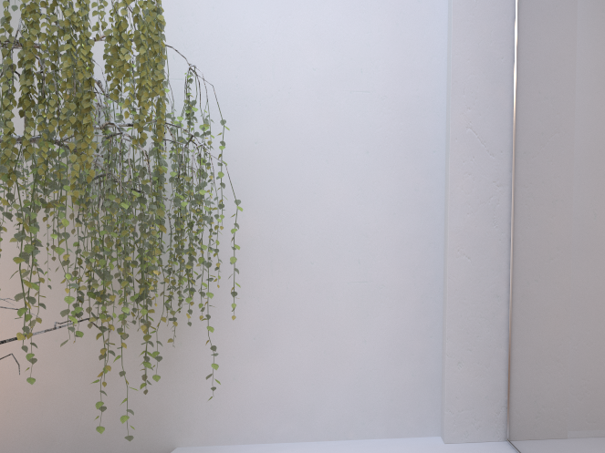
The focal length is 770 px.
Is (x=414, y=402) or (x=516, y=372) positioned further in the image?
(x=414, y=402)

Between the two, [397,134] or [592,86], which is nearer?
[592,86]

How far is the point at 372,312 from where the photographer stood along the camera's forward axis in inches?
144

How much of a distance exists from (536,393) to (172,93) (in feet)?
6.49

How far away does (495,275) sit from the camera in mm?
3450

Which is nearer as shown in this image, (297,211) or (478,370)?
(478,370)

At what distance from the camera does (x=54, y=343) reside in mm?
3753

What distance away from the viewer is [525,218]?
3158mm

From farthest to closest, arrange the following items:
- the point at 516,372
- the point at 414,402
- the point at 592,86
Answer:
1. the point at 414,402
2. the point at 516,372
3. the point at 592,86

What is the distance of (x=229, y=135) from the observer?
378 centimetres

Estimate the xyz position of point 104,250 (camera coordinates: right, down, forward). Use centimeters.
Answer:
(-69, 10, 323)

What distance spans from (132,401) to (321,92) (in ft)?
5.22

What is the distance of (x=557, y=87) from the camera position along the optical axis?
8.77 feet

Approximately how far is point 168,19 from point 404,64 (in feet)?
3.32

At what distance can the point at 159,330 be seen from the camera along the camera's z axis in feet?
12.2

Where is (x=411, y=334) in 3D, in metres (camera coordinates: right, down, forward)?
(0.48, 0.50, 3.64)

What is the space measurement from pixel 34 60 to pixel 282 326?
58.7 inches

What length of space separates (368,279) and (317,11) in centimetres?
123

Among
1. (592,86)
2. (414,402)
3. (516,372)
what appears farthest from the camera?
(414,402)

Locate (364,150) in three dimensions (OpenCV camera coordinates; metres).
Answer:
(0.27, -0.35, 3.73)

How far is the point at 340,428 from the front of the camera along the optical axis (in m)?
3.63

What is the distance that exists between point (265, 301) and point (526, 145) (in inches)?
53.7

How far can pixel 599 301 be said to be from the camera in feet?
6.67
